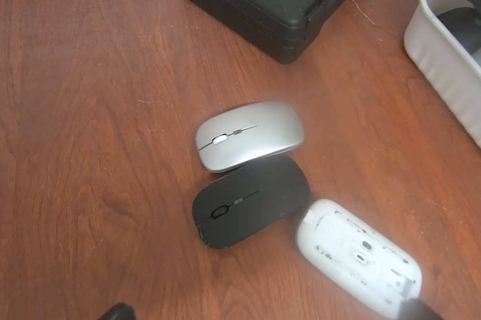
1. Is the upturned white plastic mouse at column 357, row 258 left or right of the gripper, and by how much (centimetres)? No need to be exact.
right 7
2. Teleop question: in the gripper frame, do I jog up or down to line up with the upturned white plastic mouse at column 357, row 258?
down
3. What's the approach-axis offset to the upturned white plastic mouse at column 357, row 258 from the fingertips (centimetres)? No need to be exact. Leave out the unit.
11
